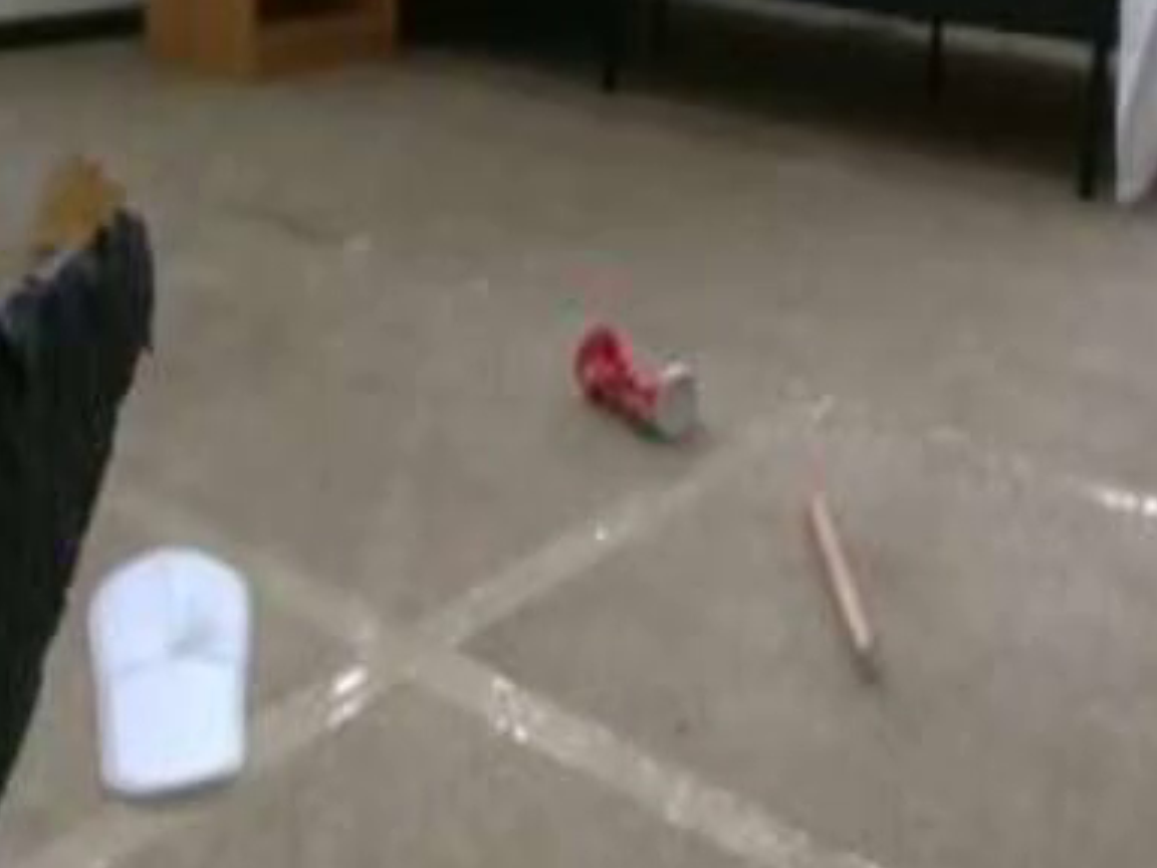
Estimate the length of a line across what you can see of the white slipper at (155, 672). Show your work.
Actual size ≈ 9.9 cm
Opposite edges: (94, 672), (245, 672)
Size in pixels = 245 - 94 = 151 px
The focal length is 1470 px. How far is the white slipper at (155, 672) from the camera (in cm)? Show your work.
Distance = focal length · actual size / size in pixels = 1470 · 9.9 / 151 = 96.4 cm
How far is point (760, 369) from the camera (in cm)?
156.7
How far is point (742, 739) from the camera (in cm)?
95.9
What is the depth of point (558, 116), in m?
2.638
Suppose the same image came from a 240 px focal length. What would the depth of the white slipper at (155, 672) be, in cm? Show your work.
Distance = focal length · actual size / size in pixels = 240 · 9.9 / 151 = 15.7 cm
